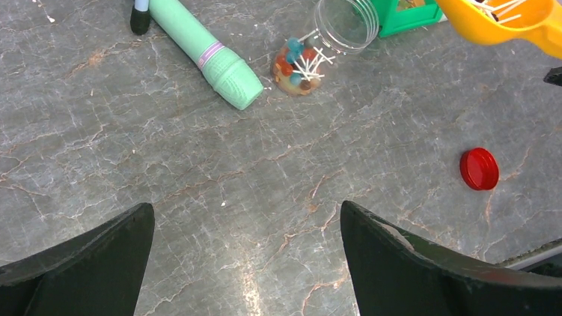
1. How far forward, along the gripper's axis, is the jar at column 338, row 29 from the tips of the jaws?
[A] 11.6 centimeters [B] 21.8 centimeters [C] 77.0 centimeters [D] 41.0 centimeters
B
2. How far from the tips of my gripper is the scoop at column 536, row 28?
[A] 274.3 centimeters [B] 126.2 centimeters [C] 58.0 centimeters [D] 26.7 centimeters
D
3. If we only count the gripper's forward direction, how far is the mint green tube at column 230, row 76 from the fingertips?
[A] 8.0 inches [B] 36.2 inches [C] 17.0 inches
A
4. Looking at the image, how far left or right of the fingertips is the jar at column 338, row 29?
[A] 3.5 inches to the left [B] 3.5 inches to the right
B
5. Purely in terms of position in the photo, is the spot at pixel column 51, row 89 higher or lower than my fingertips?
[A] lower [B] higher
B
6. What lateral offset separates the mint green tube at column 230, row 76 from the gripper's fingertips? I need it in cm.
1.7 centimeters to the left.
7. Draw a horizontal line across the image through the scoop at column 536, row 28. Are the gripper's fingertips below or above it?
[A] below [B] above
A
